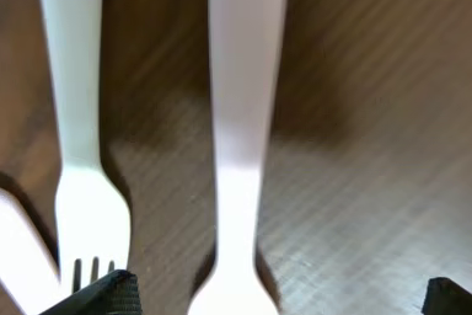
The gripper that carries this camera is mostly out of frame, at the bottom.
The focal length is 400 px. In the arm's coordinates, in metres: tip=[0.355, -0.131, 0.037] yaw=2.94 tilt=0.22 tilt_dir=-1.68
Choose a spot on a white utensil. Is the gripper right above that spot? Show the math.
White utensil: pixel (92, 211)
Going straight down, the gripper lands at: (282, 233)
Error right in the image ≈ -0.065 m
Error up in the image ≈ 0.008 m
Image right, in the arm's axes = (cos(yaw), sin(yaw)) = (cos(2.94), sin(2.94)) = (-0.980, 0.200)
Image up, in the arm's axes = (-sin(yaw), cos(yaw)) = (-0.200, -0.980)
Move = error right × image right + error up × image up = -0.065 × (-0.980, 0.200) + 0.008 × (-0.200, -0.980) = (0.062, -0.021) m
Target = tip + move = (0.355, -0.131) + (0.062, -0.021) = (0.417, -0.152) m
Length of the move = √(0.062² + (-0.021)²) = 0.065 m
Lined up (within 0.02 m)? 0.065 ≥ 0.02, so no
